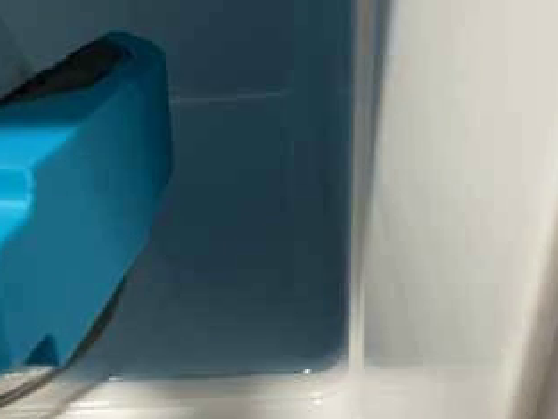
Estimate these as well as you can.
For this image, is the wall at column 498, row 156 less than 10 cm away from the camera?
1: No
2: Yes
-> 2
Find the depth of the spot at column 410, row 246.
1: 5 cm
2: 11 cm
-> 2
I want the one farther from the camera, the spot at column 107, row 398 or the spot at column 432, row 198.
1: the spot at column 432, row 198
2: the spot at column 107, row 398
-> 2
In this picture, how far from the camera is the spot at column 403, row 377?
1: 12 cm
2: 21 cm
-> 1
